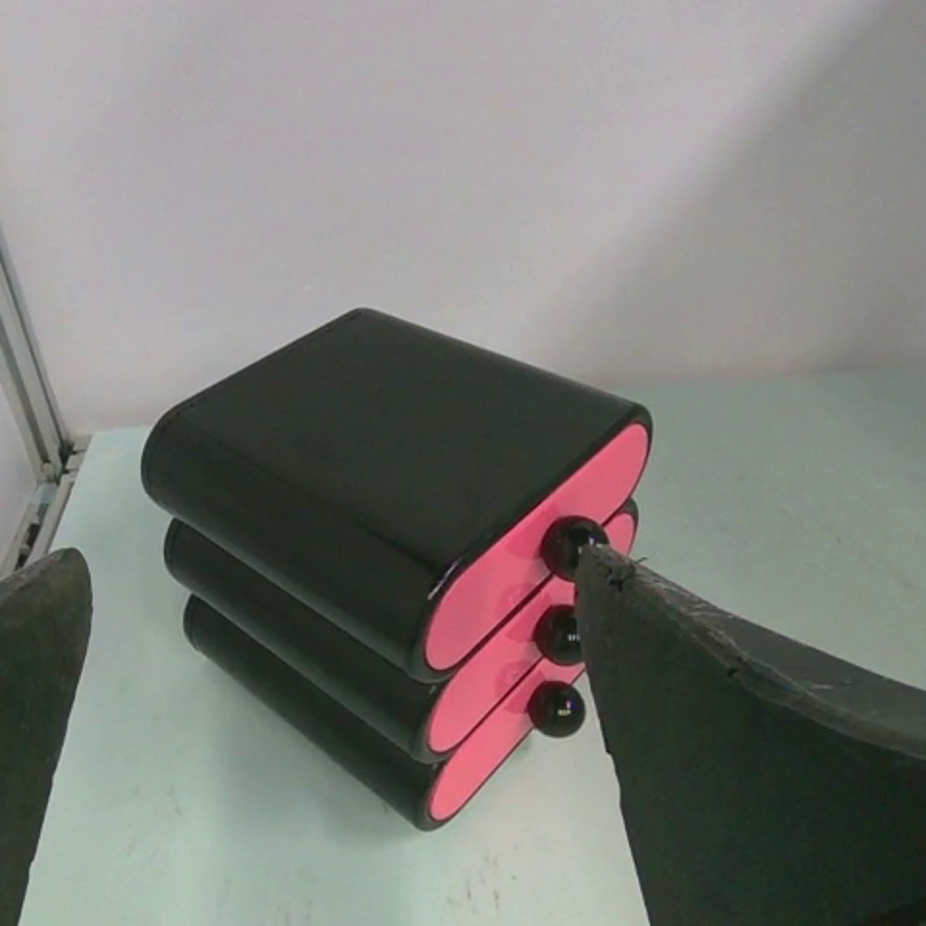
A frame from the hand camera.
[request] How far is the glossy dark round at (554, 703) displaced sideways from the gripper fingers? No need to be exact.
[reply] 12 cm right
[request] Please tell me the depth of the glossy dark round at (554, 703) as seen from the camera. No need to be exact.
[reply] approximately 44 cm
